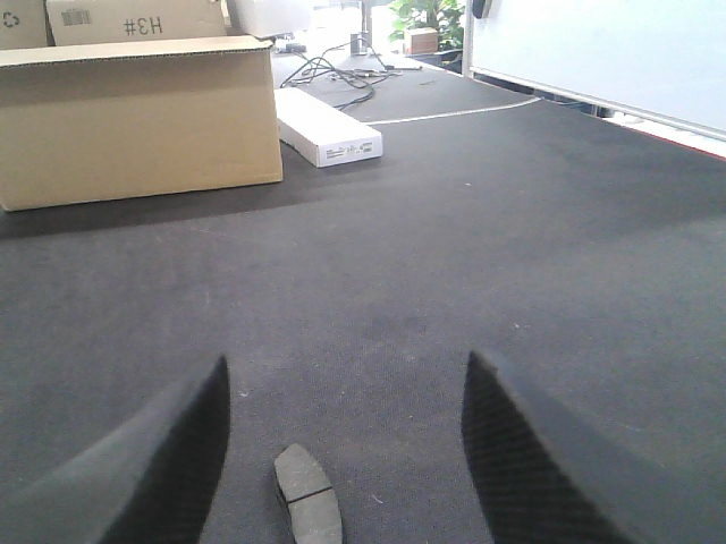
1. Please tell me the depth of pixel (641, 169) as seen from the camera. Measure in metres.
0.97 metres
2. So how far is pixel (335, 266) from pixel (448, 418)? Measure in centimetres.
29 centimetres
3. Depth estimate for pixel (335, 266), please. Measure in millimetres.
694 millimetres
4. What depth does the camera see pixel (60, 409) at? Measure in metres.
0.48 metres
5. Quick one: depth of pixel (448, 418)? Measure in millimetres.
451 millimetres
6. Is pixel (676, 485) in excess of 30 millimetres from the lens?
yes
